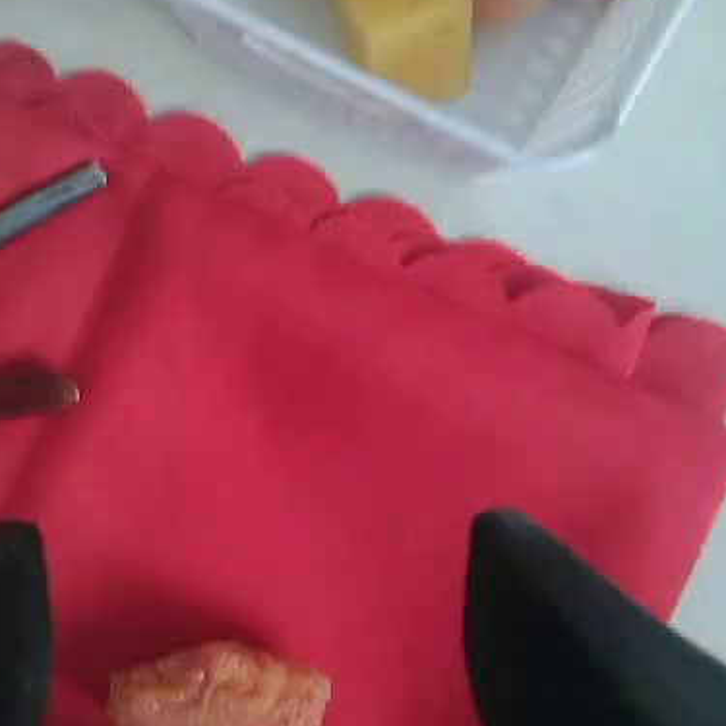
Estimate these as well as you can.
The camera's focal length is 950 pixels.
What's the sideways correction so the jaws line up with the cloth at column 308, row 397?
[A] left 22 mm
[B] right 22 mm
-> [B] right 22 mm
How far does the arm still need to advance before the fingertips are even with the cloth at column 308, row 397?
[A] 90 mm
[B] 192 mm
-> [B] 192 mm
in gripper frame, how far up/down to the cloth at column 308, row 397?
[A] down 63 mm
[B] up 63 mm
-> [A] down 63 mm
